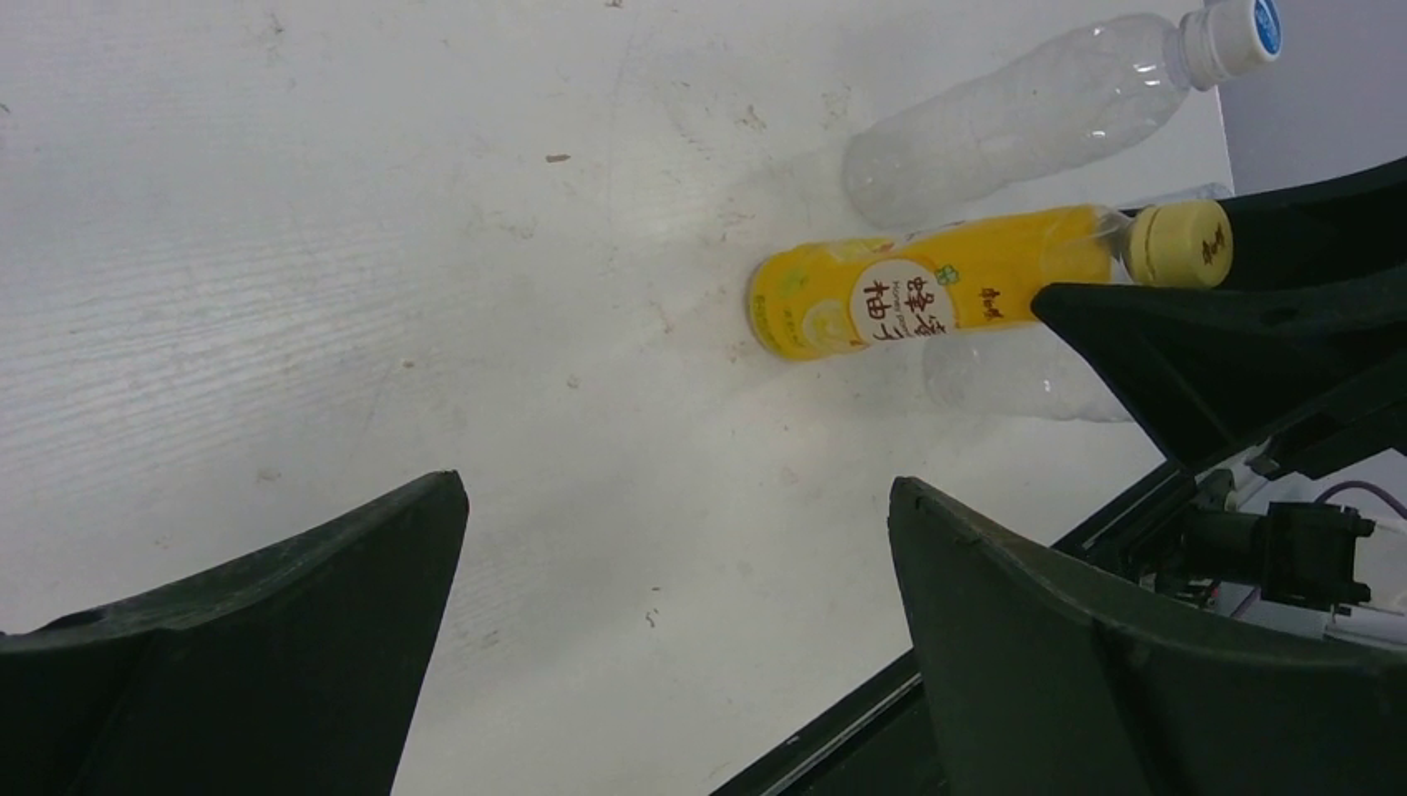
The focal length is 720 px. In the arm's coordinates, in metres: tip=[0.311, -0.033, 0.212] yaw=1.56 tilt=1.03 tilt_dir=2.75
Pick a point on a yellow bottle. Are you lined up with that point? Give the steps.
Yellow bottle: pixel (847, 294)
Spot straight below the gripper: (454, 455)
Offset right in the image ≈ 0.163 m
Offset up in the image ≈ 0.078 m
Image right, in the arm's axes = (cos(yaw), sin(yaw)) = (cos(1.56), sin(1.56)) = (0.011, 1.000)
Image up, in the arm's axes = (-sin(yaw), cos(yaw)) = (-1.000, 0.011)
Move = offset right × image right + offset up × image up = 0.163 × (0.011, 1.000) + 0.078 × (-1.000, 0.011) = (-0.076, 0.164) m
New position = tip + move = (0.311, -0.033) + (-0.076, 0.164) = (0.235, 0.131) m
Distance to move = √((-0.076)² + 0.164²) = 0.181 m
Lined up (within 0.02 m)? 0.181 ≥ 0.02, so no
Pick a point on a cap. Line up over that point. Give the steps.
Cap: pixel (1180, 236)
Spot straight below the gripper: (454, 455)
Offset right in the image ≈ 0.183 m
Offset up in the image ≈ 0.078 m
Image right, in the arm's axes = (cos(yaw), sin(yaw)) = (cos(1.56), sin(1.56)) = (0.011, 1.000)
Image up, in the arm's axes = (-sin(yaw), cos(yaw)) = (-1.000, 0.011)
Move = offset right × image right + offset up × image up = 0.183 × (0.011, 1.000) + 0.078 × (-1.000, 0.011) = (-0.076, 0.184) m
New position = tip + move = (0.311, -0.033) + (-0.076, 0.184) = (0.235, 0.151) m
Distance to move = √((-0.076)² + 0.184²) = 0.199 m
Already lined up (within 0.02 m)? 0.199 ≥ 0.02, so no
